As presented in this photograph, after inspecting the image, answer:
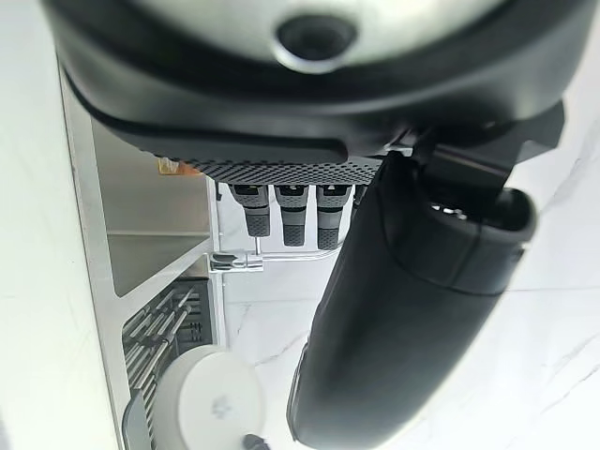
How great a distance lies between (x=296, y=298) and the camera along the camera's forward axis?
2.291ft

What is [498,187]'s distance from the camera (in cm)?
5.6

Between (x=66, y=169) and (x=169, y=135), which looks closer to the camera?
(x=169, y=135)

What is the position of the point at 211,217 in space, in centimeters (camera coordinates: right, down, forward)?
(-19.6, -3.7, 54.2)

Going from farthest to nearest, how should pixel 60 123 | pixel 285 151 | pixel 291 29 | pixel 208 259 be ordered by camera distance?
1. pixel 208 259
2. pixel 60 123
3. pixel 285 151
4. pixel 291 29

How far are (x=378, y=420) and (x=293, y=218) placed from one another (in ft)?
0.41

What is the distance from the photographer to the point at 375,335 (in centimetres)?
6.7

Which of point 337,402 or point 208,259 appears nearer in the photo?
point 337,402

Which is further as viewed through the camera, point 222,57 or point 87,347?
point 87,347

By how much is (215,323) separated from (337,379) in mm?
526

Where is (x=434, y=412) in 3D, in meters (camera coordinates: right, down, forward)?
(0.320, 0.465, 0.754)

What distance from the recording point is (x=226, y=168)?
9.3cm

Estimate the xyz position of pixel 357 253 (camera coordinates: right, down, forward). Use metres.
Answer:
(0.010, 0.004, 0.065)

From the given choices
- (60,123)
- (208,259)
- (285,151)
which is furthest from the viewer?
(208,259)

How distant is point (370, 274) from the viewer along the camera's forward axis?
0.06 m

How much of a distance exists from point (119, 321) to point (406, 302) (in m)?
0.21

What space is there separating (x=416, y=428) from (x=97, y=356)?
0.84 meters

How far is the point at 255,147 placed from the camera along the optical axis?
0.205 feet

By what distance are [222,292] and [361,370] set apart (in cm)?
63.2

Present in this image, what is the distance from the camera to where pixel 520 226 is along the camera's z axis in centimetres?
5.6

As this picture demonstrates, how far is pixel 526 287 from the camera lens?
691 mm

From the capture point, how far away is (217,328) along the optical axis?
55.1 cm
